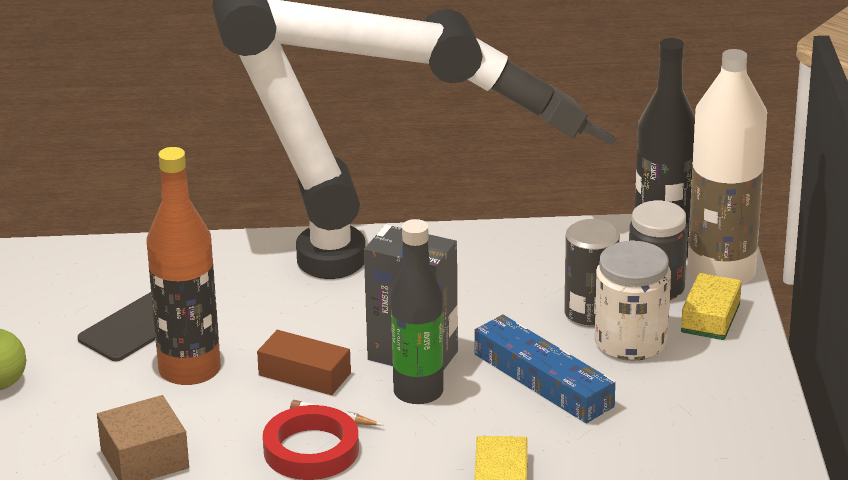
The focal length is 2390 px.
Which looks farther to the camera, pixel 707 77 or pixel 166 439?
pixel 707 77

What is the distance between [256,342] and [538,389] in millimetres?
362

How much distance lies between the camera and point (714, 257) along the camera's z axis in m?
3.017

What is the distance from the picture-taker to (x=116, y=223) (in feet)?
14.298

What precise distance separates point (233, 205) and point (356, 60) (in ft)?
1.948

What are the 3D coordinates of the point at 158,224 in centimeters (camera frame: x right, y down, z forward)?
(-30.9, -1.8, 278.3)

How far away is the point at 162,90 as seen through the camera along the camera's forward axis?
4776 mm

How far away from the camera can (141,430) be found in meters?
2.715

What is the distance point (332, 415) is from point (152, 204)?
5.563ft

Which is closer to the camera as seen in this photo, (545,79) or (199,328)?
(199,328)

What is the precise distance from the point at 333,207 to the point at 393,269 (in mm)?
219

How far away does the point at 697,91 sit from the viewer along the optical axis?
15.546 feet

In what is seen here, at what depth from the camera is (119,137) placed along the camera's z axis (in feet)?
15.160

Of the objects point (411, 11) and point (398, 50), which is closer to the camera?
point (398, 50)

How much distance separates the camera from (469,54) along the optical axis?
9.910ft

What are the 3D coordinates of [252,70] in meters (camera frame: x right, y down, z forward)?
(-0.209, -0.206, 2.911)

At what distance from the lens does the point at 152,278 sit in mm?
2819
